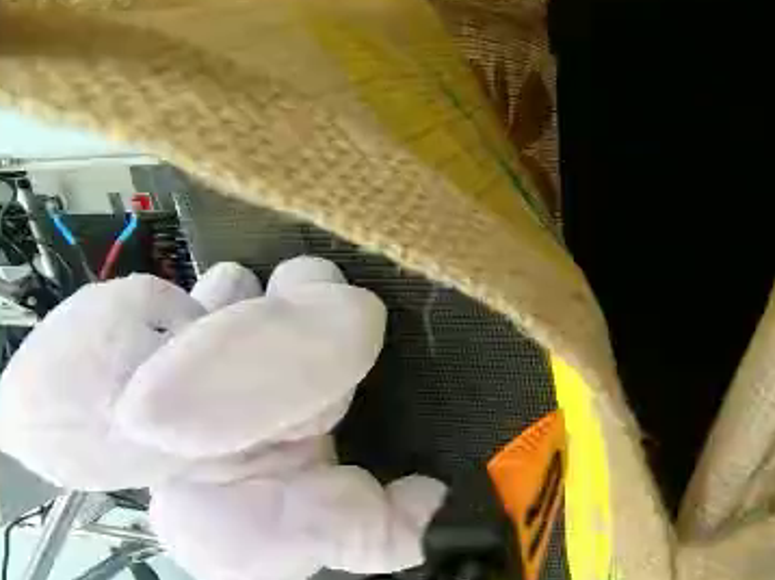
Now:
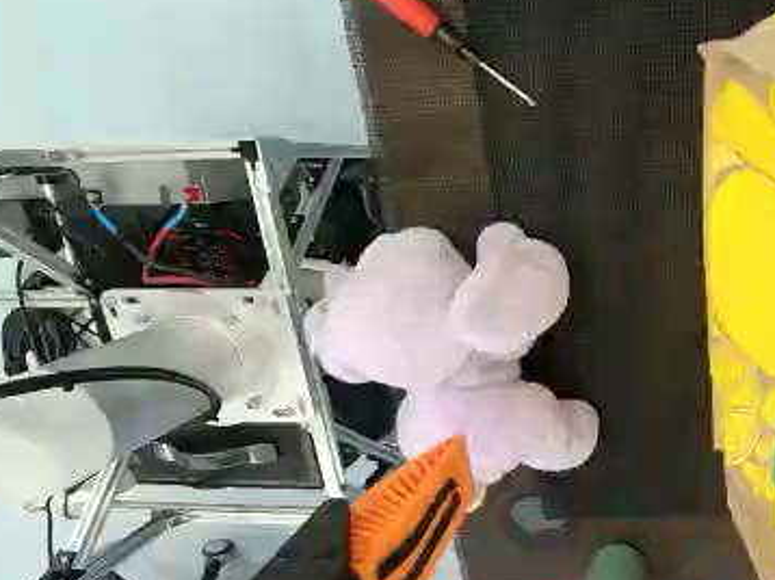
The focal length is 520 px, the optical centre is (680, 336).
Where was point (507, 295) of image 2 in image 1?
[214, 376]
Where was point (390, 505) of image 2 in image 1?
moved
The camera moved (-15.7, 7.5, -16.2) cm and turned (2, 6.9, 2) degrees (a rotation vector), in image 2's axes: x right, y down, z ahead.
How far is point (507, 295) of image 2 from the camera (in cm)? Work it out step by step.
Match in image 1: (214, 376)
Lens distortion: small
With the camera's turn undone = (214, 376) rotated by (-2, -6.9, -2) degrees = (87, 420)
Parallax in x = 87 - 507 = -420 px
Pixels from centre = 87 - 680 = -593 px
Depth = (focal length × move right - pixels from centre × move ahead) / parallax = (520 × (-15.7) - (-593) × (-16.2)) / (-420) = (-8164 - 9606.6) / (-420) = -17770.6 / (-420) = 42.3 cm
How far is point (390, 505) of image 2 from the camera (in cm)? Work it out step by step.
Match in image 1: it moved, so can't triangulate
Estimated depth ≈ 13.9 cm
